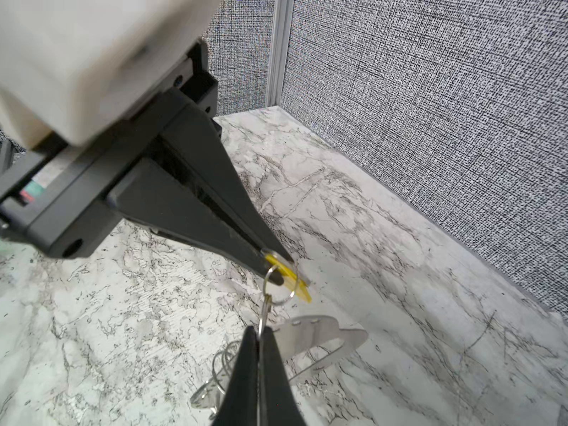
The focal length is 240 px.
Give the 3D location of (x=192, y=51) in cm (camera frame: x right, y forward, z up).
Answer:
(-4.1, 10.1, 6.8)

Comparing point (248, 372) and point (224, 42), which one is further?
point (224, 42)

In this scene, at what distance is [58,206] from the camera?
0.228ft

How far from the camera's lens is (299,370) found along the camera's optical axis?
29.7cm

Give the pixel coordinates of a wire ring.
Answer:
(263, 313)

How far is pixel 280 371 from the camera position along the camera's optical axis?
7.2 centimetres

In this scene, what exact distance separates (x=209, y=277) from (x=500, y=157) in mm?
519

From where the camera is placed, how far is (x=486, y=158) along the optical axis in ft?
1.50

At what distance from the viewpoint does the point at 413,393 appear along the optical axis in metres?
0.31

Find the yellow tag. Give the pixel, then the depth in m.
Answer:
(290, 282), 0.113 m

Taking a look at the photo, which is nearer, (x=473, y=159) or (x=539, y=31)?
(x=539, y=31)

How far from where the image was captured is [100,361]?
0.26m

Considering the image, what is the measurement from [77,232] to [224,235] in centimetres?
5.1

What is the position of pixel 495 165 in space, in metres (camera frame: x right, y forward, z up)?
(0.363, 0.450, 0.079)

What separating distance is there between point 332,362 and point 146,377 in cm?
22.0

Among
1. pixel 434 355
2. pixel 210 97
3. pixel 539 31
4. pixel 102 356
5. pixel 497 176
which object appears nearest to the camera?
pixel 210 97

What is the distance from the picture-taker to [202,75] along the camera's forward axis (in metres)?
0.11

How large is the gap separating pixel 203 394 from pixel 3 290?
0.30 meters

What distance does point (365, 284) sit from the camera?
1.293 ft
